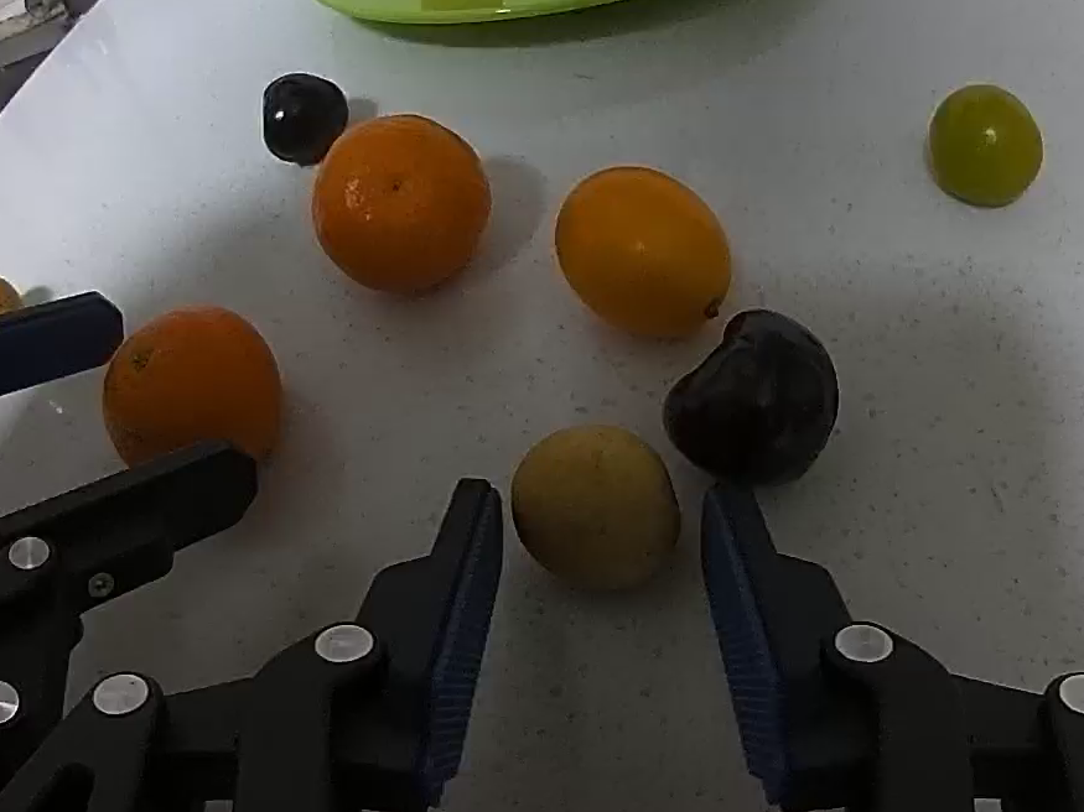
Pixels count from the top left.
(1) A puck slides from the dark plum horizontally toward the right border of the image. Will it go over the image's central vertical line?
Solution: no
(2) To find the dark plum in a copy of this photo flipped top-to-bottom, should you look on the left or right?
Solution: right
